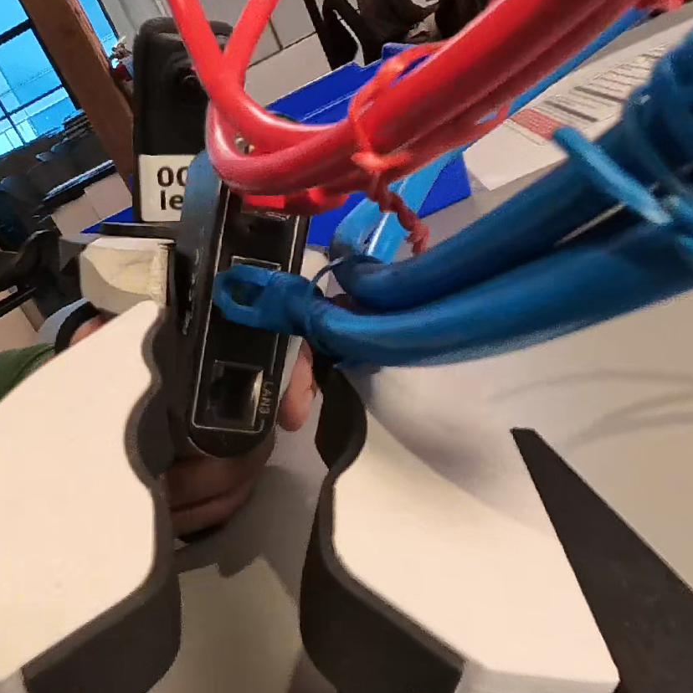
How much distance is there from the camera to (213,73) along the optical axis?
0.120 m

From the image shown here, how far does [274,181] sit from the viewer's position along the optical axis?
0.337 ft

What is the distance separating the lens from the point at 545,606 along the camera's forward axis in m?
0.073

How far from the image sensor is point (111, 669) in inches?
2.62

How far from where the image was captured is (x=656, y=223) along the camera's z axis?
6.7 cm

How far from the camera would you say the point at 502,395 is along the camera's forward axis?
28.9cm
